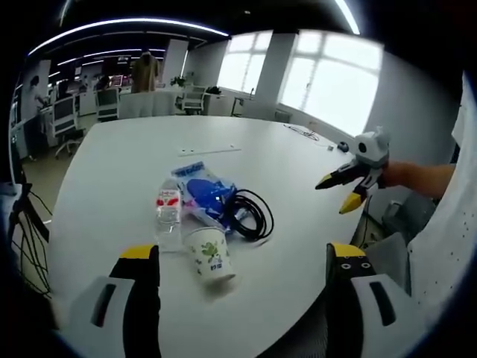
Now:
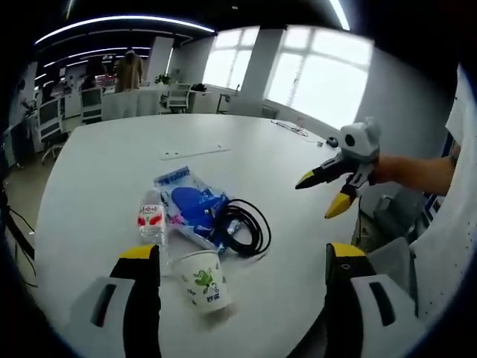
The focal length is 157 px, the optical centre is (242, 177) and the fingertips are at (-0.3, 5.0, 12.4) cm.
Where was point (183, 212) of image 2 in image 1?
[197, 199]
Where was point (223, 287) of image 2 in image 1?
[226, 259]
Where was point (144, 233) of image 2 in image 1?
[161, 213]
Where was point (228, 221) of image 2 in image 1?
[236, 209]
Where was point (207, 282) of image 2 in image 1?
[212, 252]
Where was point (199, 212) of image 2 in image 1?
[210, 200]
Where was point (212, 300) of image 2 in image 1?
[214, 269]
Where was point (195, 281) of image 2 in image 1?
[202, 251]
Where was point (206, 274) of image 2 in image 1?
[212, 246]
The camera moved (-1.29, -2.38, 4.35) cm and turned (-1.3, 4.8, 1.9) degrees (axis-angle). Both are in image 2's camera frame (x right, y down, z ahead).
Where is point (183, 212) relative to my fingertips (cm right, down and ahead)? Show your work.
Match in image 1: (197, 199)
Lens distortion: too large to triangulate
Depth ≈ 28.1 cm
Right of the camera ≈ -11.3 cm
Down from the camera ≈ 6.8 cm
Offset = (right, down, depth) - fingertips = (-11.3, 6.8, 28.1) - (-0.3, 5.0, 12.4) = (-11.0, 1.8, 15.7) cm
Is that point where the fingertips would close? no
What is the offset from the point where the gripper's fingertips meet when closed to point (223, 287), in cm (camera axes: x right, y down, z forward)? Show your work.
Match in image 1: (226, 259)
Lens distortion: too large to triangulate
Depth ≈ 16.4 cm
Right of the camera ≈ -2.4 cm
Down from the camera ≈ 14.0 cm
Offset = (right, down, depth) - fingertips = (-2.4, 14.0, 16.4) - (-0.3, 5.0, 12.4) = (-2.1, 9.0, 4.0) cm
Is that point where the fingertips would close? no
